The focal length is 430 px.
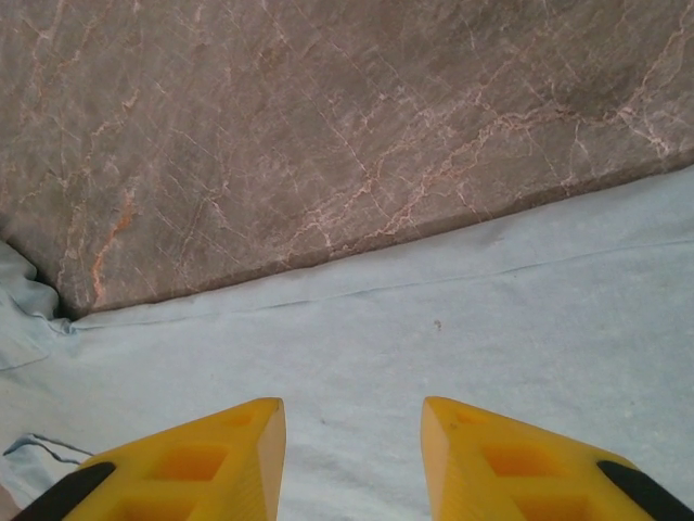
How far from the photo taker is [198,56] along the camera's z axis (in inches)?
7.28

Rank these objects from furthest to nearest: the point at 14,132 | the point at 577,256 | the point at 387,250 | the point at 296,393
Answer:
the point at 14,132
the point at 296,393
the point at 387,250
the point at 577,256

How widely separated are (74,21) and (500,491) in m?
0.271

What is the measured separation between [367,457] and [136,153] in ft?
0.643

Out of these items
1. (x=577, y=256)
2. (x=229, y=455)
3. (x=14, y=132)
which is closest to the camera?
(x=229, y=455)

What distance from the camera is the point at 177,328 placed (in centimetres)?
24.8

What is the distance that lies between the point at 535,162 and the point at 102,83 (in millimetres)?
213

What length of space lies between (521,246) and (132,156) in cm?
19.7

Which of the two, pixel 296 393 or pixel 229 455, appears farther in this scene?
pixel 296 393

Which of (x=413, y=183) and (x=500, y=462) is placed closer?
(x=500, y=462)

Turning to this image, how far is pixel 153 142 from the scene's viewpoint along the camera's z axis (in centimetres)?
21.3

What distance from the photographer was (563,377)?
0.154 metres

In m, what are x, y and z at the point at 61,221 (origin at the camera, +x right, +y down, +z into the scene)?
(-0.188, -0.023, 0.272)

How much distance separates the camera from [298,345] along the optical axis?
8.20 inches

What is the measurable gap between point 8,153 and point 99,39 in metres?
0.127

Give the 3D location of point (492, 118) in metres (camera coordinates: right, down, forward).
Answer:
(0.047, -0.045, 0.139)

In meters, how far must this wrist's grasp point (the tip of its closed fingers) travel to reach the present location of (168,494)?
0.044

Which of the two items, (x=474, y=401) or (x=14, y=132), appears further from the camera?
(x=14, y=132)

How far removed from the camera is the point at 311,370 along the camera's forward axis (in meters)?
0.209

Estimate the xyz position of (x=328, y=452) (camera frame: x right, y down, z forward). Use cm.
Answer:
(-1.2, 10.2, 22.2)

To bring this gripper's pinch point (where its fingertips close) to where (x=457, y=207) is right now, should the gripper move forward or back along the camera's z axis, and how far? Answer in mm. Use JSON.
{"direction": "forward", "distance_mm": 60}

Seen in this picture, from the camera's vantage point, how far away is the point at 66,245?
277 millimetres

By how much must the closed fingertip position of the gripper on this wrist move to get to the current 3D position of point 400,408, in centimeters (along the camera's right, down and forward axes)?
(2.2, 3.4, 9.8)

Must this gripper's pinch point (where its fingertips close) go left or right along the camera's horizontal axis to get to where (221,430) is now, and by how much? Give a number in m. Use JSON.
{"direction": "left", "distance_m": 0.023}

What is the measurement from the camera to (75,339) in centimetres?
28.3

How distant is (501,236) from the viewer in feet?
0.487

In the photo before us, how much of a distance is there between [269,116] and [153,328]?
0.156m
